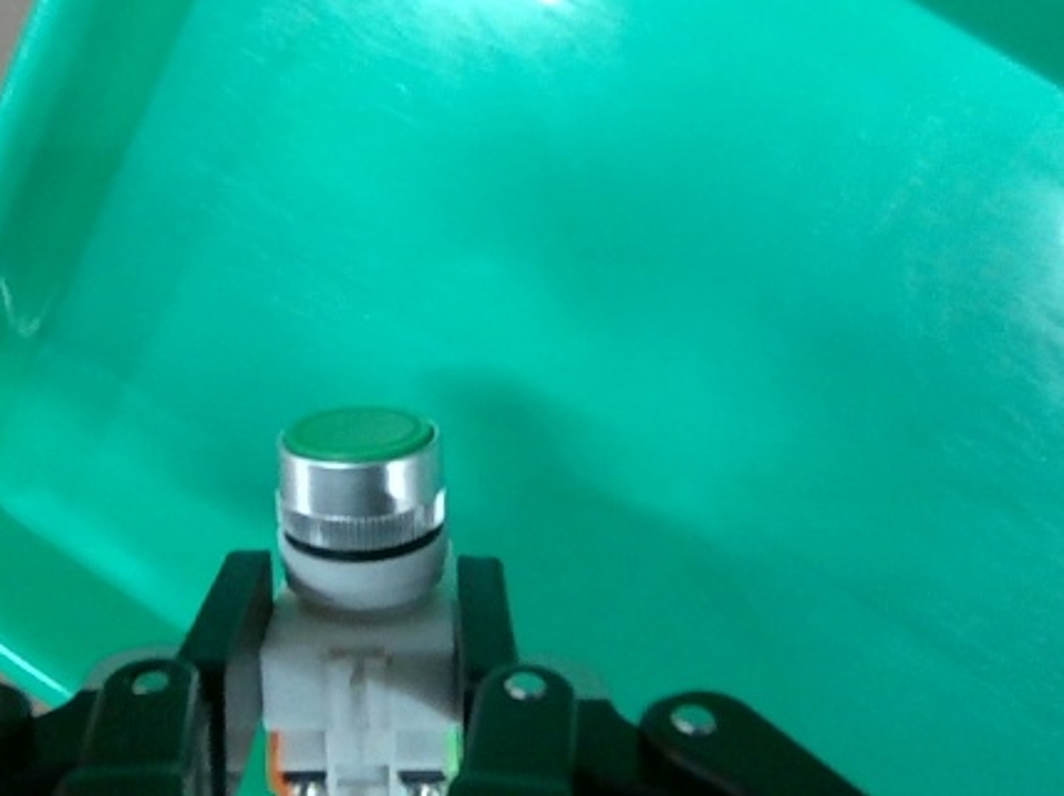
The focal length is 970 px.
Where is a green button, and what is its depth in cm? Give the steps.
Location: (345, 435)
Opposite edges: (283, 435), (432, 435)
Size in the image = 432 - 283 = 149 px
True size ≈ 2.4 cm
Depth = focal length × true size / size in the image = 970 × 2.4 / 149 = 15.6 cm
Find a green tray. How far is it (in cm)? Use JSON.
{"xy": [527, 63], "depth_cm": 19.7}
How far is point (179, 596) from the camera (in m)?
0.247
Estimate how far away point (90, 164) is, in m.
0.217
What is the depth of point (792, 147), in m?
0.189
